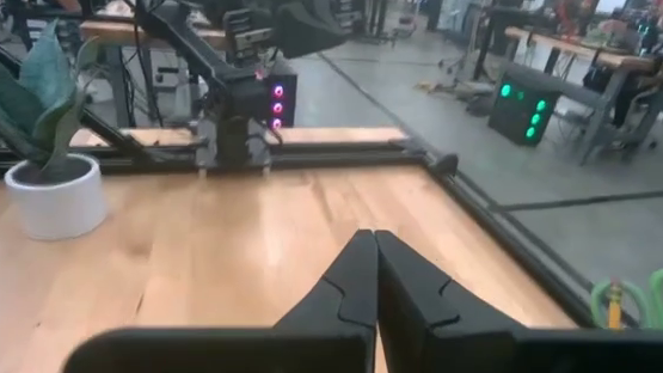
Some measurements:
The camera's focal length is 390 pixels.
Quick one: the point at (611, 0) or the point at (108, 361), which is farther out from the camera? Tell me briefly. The point at (611, 0), I'd say.
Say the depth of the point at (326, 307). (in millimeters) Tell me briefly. Depth: 63mm.
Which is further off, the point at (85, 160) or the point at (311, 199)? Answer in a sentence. It's the point at (311, 199).
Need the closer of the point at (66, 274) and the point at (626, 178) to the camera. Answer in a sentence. It looks like the point at (66, 274) is nearer.
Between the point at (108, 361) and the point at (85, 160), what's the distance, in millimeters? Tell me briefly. Straight line: 563mm.
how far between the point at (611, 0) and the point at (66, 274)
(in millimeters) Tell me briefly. roughly 4128mm
